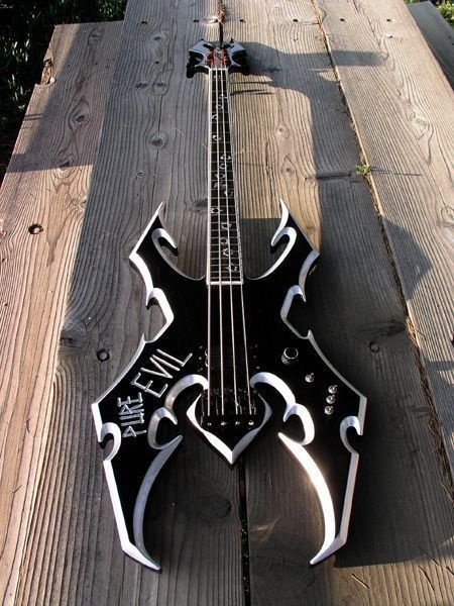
Q1. the bass guitar at pixel (229, 351) or the fretboard nearer to camera
Answer in JSON.
A1. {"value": "bass guitar"}

Q2. Find the depth of the spot at (399, 186). (Unit: m) Answer in JSON.
A2. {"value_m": 1.55}

Q3. Which is the more distant of the spot at (244, 435) and the spot at (358, 6)? Answer in JSON.
A3. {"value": "spot at (358, 6)"}

Q4. Give me the depth of the spot at (368, 66). (Unit: m) Answer in JSON.
A4. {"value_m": 1.77}

Q5. What's the distance between the bass guitar at pixel (229, 351) and the fretboard at pixel (221, 189) in m? Answer in JSON.
A5. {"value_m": 0.36}

